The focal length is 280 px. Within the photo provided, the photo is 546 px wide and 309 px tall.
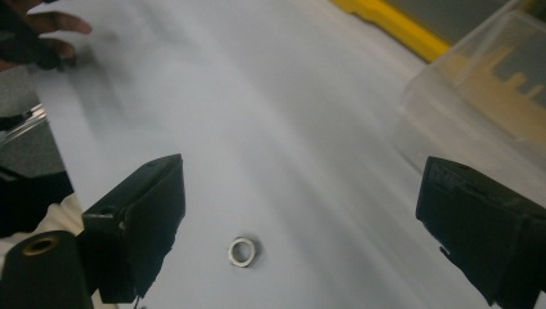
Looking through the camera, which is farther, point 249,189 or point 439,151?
point 249,189

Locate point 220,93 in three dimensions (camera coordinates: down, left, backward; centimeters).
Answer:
(-6.1, 5.2, -28.1)

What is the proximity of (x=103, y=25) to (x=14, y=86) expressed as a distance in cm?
125.3

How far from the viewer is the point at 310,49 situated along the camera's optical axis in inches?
11.22

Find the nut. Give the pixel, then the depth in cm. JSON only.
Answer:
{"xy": [242, 251], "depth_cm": 21.9}

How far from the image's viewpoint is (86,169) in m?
0.27

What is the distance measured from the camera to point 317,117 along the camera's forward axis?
0.835ft

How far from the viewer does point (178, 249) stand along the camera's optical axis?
22.7 centimetres

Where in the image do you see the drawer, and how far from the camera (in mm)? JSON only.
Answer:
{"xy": [477, 97], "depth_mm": 210}

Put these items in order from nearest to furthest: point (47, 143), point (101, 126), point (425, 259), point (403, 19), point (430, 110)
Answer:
point (430, 110) → point (425, 259) → point (403, 19) → point (101, 126) → point (47, 143)

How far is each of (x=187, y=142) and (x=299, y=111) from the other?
0.11 meters

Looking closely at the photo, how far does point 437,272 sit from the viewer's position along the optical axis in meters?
0.19

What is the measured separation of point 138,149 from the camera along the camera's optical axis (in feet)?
0.89

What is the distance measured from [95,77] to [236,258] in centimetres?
25.9

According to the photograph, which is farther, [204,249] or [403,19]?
[403,19]

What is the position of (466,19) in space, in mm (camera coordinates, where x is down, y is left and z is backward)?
(-101, -145, -208)

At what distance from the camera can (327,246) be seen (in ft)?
0.69

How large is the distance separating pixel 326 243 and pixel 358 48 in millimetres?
190

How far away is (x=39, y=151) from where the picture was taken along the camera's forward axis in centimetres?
104.6

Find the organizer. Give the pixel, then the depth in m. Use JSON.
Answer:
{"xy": [393, 26], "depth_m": 0.259}
